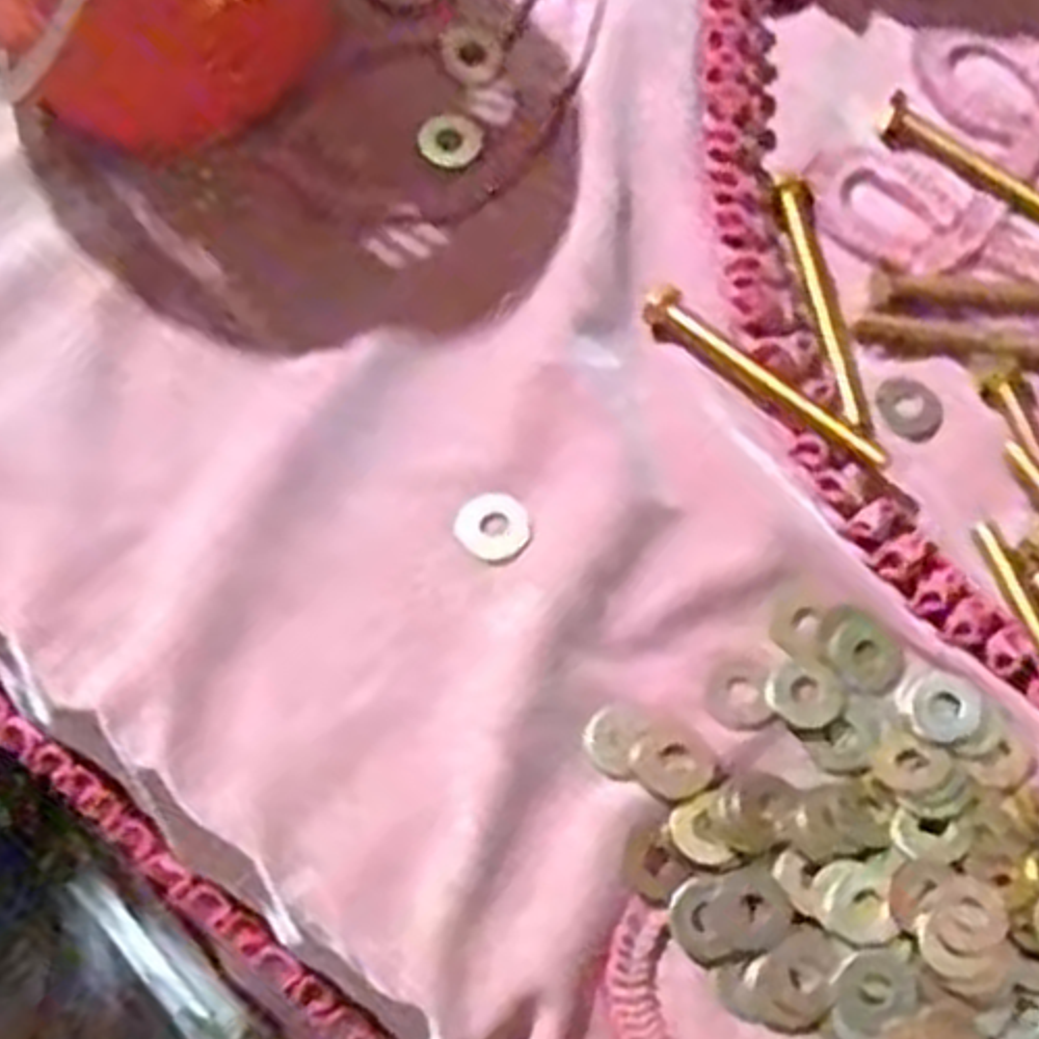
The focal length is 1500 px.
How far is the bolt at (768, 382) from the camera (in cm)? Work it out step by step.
Opposite edges: (647, 301), (873, 469)
True span ~ 10.0 cm
Span in pixels = sqrt((873 - 647)**2 + (469 - 301)**2) = 282 px
Depth = focal length * true span / span in pixels = 1500 * 10.0 / 282 = 53.2 cm
